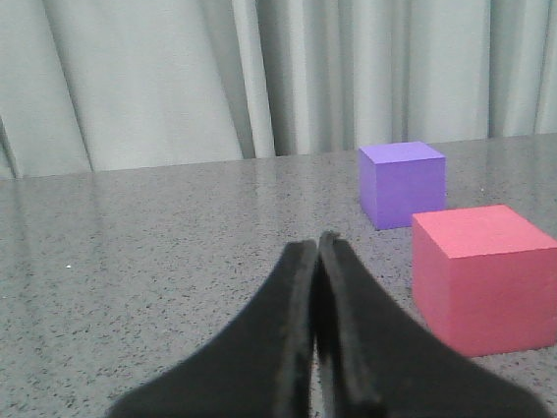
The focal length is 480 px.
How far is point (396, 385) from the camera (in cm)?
6.0
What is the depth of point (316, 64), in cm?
65.3
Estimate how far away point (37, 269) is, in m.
0.380
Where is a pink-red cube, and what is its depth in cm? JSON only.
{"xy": [486, 279], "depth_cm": 24.2}
